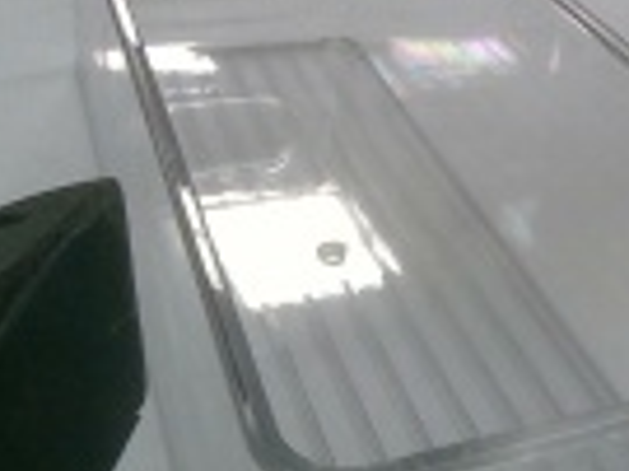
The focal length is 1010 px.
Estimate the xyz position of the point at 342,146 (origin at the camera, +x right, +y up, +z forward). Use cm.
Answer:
(0.9, 2.7, 30.6)

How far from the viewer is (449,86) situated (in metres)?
0.295

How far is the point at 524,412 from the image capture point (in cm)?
21.8

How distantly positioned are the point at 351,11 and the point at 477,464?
0.838 feet

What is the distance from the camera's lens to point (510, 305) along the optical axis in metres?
0.248

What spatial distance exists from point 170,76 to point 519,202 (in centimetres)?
13.0

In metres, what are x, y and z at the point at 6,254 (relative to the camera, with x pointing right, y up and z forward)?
(-0.022, -0.001, 0.081)

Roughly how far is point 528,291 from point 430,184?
0.053 meters

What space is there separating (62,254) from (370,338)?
161mm

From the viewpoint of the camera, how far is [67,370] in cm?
8.4

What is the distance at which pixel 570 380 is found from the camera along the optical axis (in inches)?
8.91

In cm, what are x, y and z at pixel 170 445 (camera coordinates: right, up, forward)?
(-2.7, -4.2, 21.6)

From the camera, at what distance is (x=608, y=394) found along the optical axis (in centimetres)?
22.3

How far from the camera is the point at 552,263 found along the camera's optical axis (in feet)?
0.826

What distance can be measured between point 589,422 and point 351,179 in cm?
17.7

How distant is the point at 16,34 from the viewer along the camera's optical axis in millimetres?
361

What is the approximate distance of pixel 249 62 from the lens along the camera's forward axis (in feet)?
1.133
